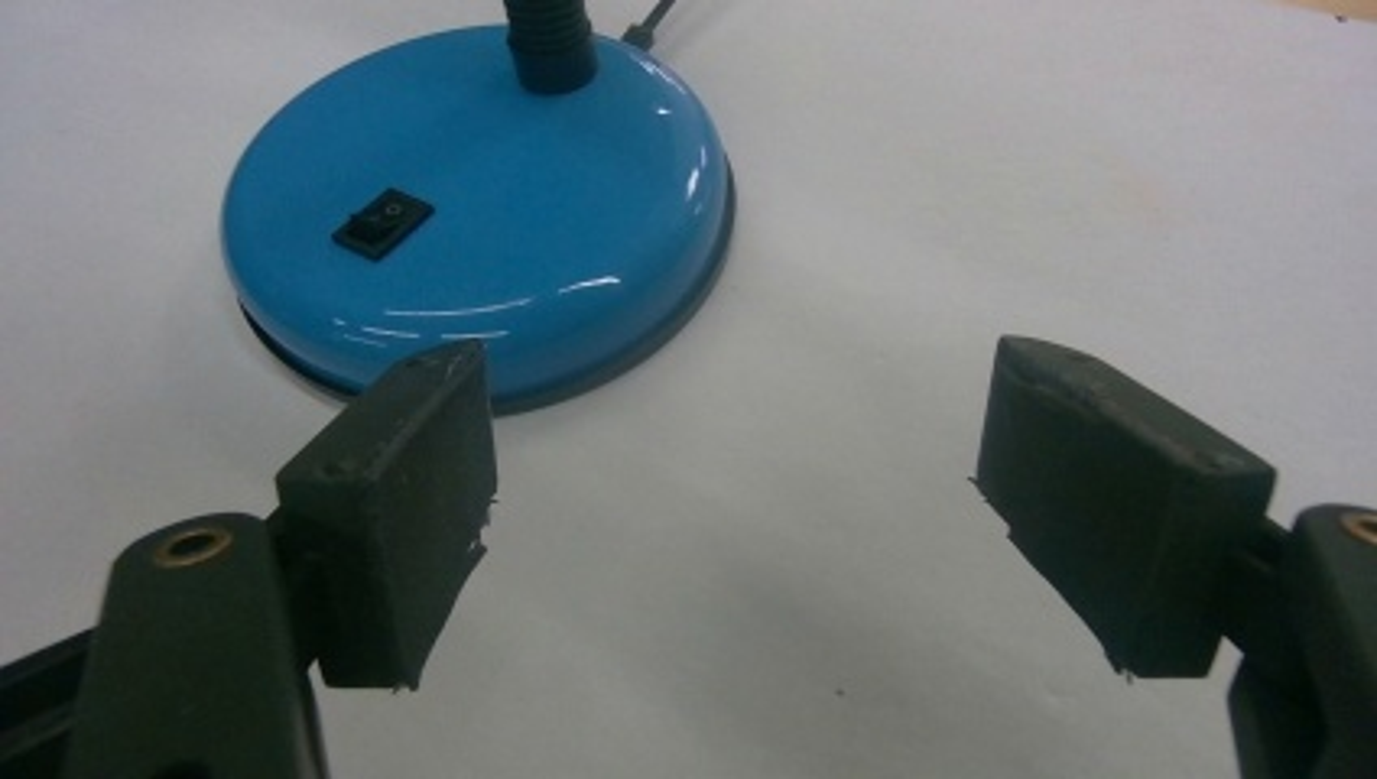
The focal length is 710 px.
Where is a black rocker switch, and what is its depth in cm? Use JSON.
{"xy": [388, 222], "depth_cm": 17.4}
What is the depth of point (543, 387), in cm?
17.1
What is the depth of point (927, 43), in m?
0.257
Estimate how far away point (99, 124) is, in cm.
24.0
